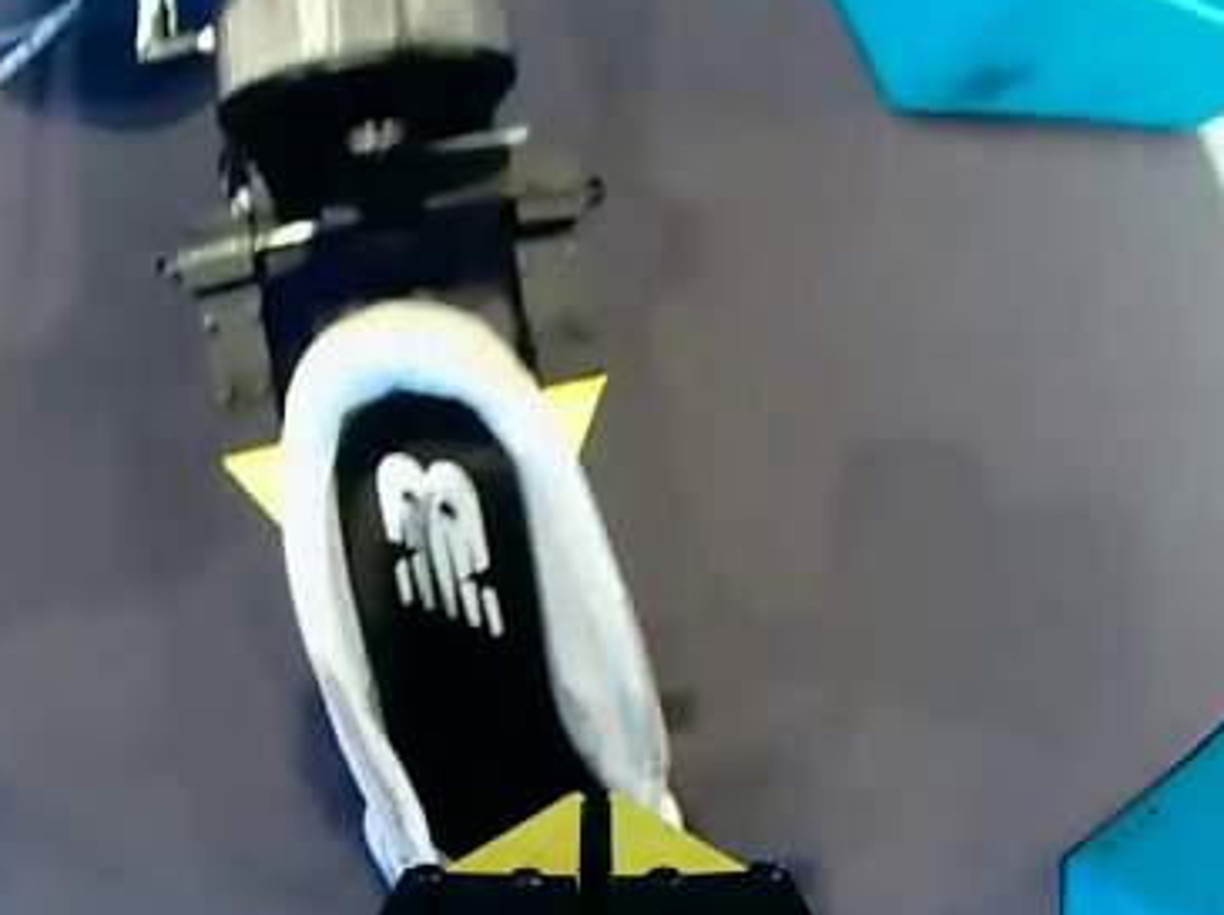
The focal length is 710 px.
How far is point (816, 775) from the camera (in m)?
0.281
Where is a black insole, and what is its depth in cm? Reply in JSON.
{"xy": [474, 728], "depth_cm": 22.1}
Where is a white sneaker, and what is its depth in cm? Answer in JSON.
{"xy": [461, 594], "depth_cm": 21.5}
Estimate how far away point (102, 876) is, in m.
0.235
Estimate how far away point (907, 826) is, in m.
0.289
